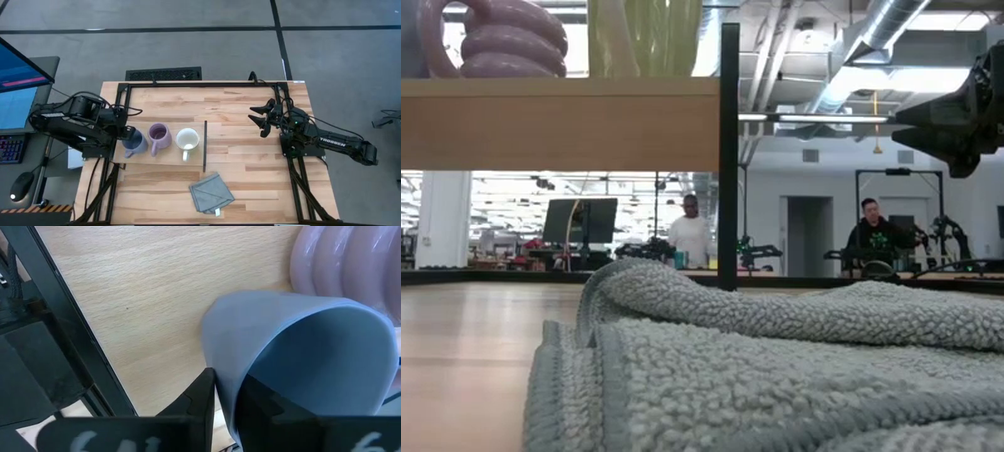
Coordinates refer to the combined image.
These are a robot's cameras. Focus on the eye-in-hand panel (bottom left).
Counting only the direction the gripper points, the purple mug seen at (351, 264) is ahead of the jaw tips by 0.04 m.
The side of the gripper that the blue-grey mug seen at (301, 345) is on is the right.
The in-plane displacement between the gripper axis and the purple mug seen at (351, 264) amounts to 0.08 m right and 0.06 m up.
The z-distance from the camera to the blue-grey mug seen at (301, 345) is 0.15 m.
